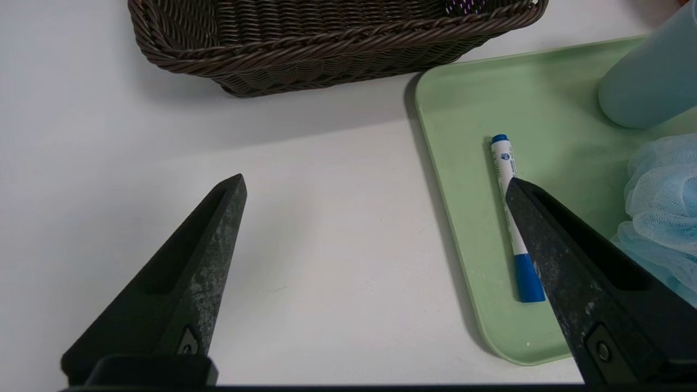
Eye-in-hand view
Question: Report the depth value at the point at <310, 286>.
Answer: 0.285 metres

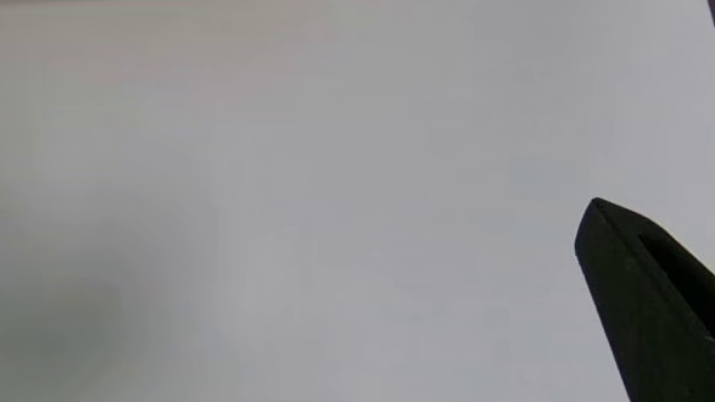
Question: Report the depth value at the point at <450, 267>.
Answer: 0.358 metres

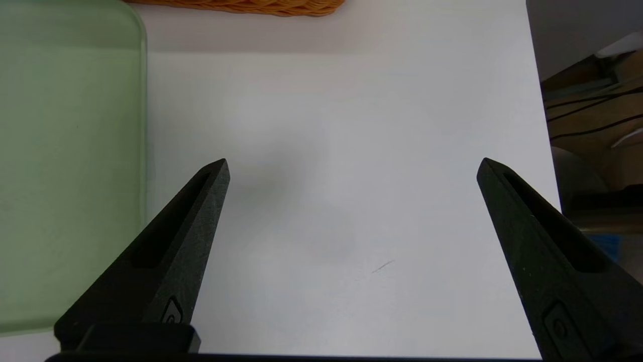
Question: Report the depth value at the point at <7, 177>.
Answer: 0.252 metres

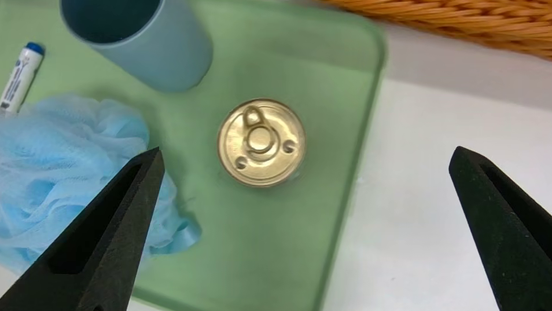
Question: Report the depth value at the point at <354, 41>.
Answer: 0.317 metres

